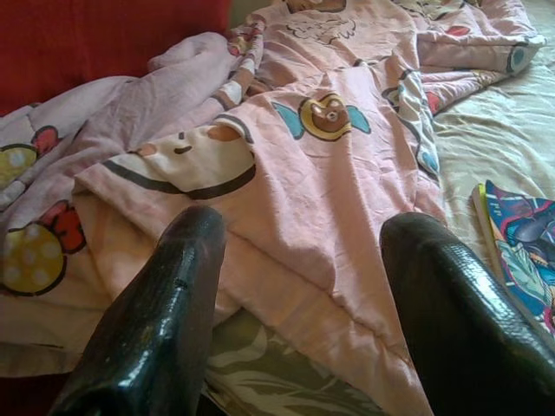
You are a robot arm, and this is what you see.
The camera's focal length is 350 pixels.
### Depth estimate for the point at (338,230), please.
34.0 centimeters

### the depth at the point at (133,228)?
30.7 centimeters

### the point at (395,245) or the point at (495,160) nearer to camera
the point at (395,245)

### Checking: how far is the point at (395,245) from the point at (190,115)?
37.1 centimeters

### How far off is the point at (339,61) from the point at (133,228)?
50.5 centimeters

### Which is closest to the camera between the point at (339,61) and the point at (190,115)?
the point at (190,115)

